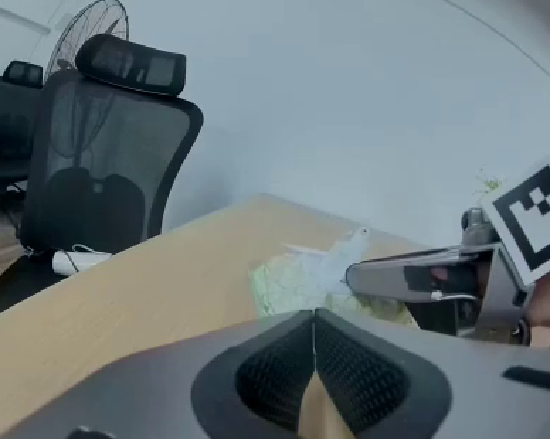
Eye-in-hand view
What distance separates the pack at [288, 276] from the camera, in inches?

7.9 in

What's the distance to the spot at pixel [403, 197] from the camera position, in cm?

88.0 cm

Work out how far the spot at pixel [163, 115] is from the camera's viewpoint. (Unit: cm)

60.3 cm

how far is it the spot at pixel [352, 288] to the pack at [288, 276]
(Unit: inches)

2.4 in

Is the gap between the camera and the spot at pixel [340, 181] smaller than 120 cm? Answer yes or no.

yes

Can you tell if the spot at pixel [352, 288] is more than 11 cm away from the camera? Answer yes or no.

yes

